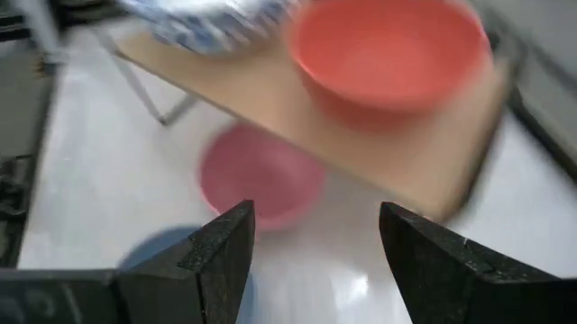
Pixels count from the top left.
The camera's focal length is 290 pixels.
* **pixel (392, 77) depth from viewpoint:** 27.8 centimeters
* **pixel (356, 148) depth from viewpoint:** 25.1 centimeters
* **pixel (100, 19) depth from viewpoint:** 64.0 centimeters
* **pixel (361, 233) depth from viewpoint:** 37.5 centimeters
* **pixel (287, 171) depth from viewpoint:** 38.7 centimeters
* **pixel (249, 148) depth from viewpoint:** 38.4 centimeters
